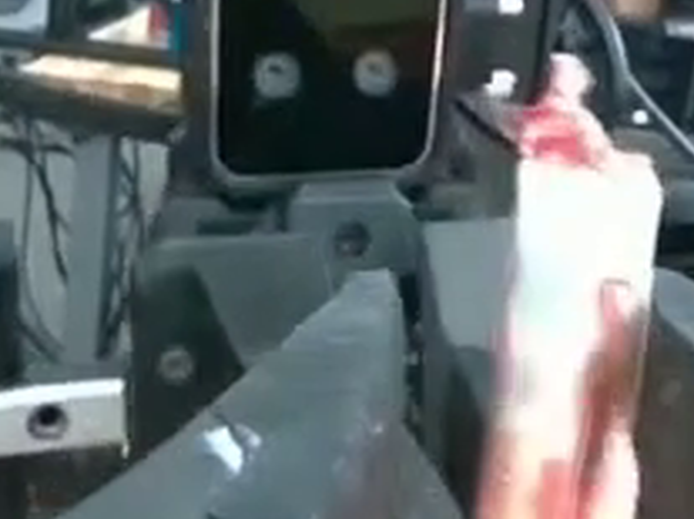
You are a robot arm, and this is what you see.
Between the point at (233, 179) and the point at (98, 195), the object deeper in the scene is the point at (98, 195).
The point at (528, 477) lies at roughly 112 millimetres from the camera.
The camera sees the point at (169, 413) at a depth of 171 millimetres.
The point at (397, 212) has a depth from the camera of 200 millimetres.
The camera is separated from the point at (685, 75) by 3972 millimetres.
